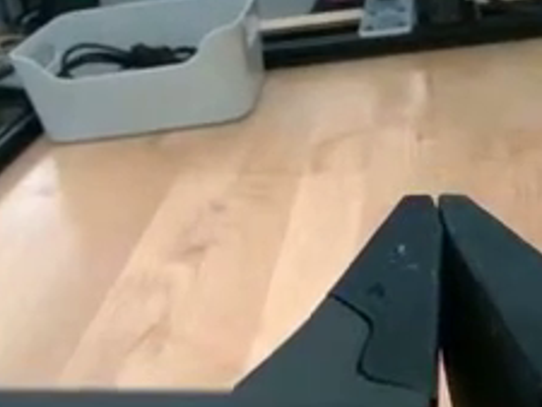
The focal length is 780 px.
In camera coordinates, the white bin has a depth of 63 centimeters.
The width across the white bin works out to 19 centimeters.
